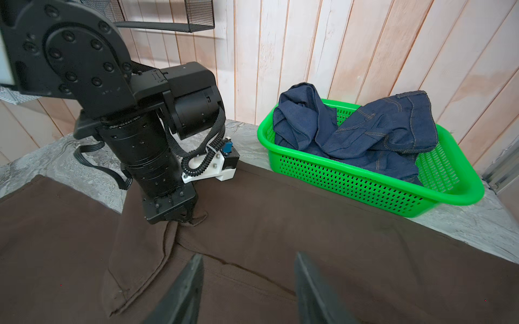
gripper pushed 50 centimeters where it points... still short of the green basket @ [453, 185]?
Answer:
no
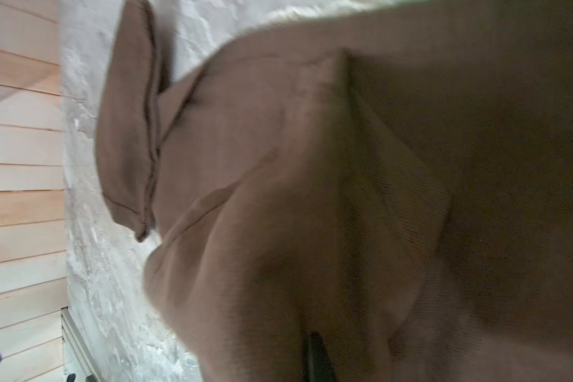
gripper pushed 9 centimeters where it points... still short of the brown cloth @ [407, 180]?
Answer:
no
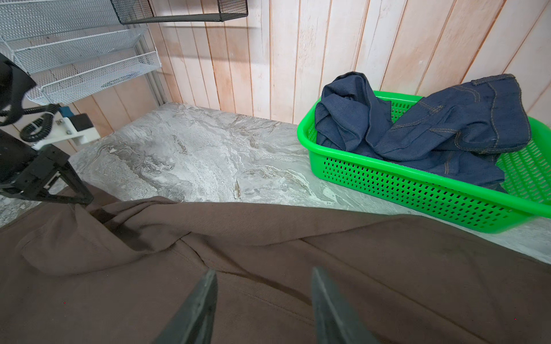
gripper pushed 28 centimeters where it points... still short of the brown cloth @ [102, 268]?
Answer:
no
